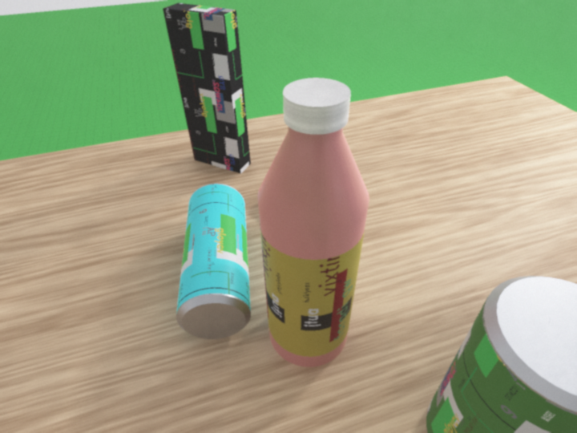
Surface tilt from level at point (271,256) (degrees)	90
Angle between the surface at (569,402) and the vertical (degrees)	45
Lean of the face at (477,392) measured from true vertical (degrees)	0
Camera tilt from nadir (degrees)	48
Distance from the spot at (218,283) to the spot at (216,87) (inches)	8.6
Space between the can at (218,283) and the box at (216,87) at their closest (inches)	3.3
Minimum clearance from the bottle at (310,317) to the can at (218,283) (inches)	0.5
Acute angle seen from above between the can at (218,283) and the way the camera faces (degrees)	6
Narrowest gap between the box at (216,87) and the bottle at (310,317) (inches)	7.5
